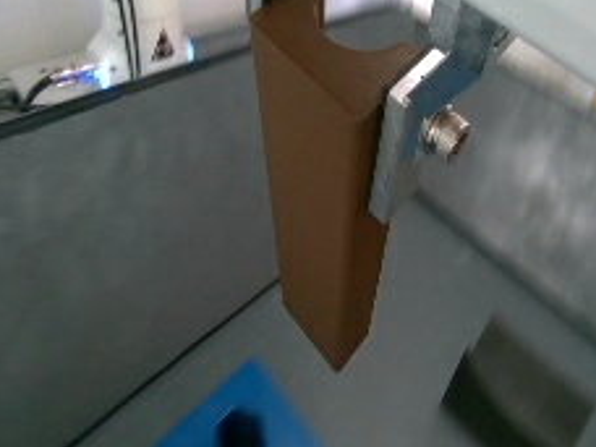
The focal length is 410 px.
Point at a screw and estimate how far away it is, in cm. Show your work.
Position in the image: (445, 134)
Endpoints: (425, 123), (464, 143)
Size in the image = sqrt((464 - 425)**2 + (143 - 123)**2) = 44 px
True size ~ 1.1 cm
Distance = focal length * true size / size in the image = 410 * 1.1 / 44 = 10.3 cm
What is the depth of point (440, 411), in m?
0.438
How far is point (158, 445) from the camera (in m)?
0.328
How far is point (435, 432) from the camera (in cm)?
42.3
